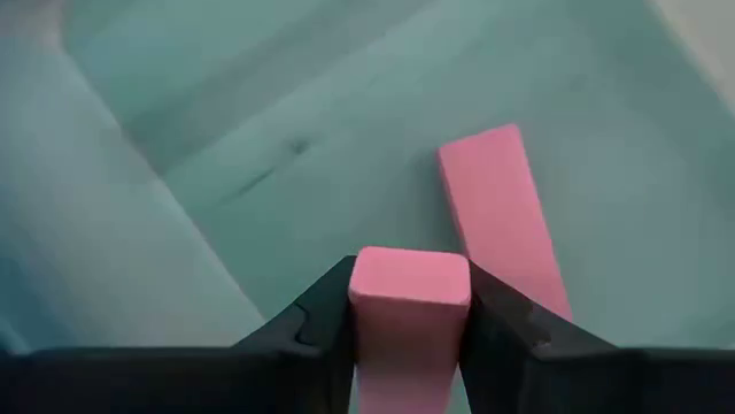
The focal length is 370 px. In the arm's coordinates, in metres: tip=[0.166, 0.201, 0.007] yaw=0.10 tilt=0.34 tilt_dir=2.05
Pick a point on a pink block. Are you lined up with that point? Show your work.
Pink block: pixel (410, 301)
Where the gripper would land: (404, 275)
Gap right in the picture ≈ 0.002 m
Gap up in the picture ≈ 0.002 m
Picture right, in the arm's axes = (cos(yaw), sin(yaw)) = (cos(0.10), sin(0.10)) = (0.995, 0.100)
Picture up, in the arm's axes = (-sin(yaw), cos(yaw)) = (-0.100, 0.995)
Move = gap right * picture right + gap up * picture up = 0.002 * (0.995, 0.100) + 0.002 * (-0.100, 0.995) = (0.002, 0.002) m
Target = tip + move = (0.166, 0.201) + (0.002, 0.002) = (0.168, 0.203) m
Length of the move = sqrt(0.002^2 + 0.002^2) = 0.003 m
Lined up (within 0.02 m)? 0.003 < 0.02, so yes
